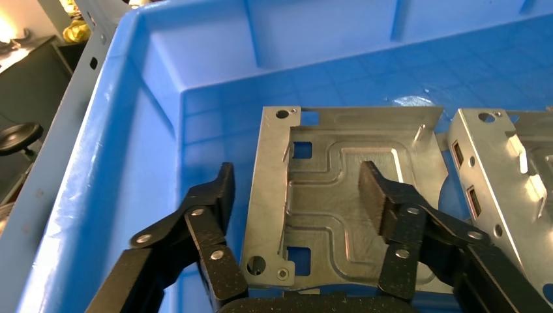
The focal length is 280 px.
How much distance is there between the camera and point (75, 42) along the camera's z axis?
10.106 ft

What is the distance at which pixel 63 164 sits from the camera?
220 mm

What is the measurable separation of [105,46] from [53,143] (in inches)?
6.25

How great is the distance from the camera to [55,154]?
21.7 centimetres

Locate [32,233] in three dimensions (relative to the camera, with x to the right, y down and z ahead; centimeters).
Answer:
(-16.5, 4.9, 19.0)

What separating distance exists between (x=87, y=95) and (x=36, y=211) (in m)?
0.125

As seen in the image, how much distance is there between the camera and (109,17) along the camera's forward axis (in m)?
0.328

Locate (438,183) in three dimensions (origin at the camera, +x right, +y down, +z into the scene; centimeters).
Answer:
(11.2, 1.6, 19.5)

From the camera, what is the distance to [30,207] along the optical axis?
0.191 m

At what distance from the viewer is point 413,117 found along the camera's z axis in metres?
0.212

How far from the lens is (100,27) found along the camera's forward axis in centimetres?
32.4

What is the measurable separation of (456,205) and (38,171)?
29.4 centimetres

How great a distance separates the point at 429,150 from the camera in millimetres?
208

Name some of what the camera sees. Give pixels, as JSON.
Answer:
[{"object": "bin floor", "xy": [212, 140]}]

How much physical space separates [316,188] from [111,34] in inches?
12.23
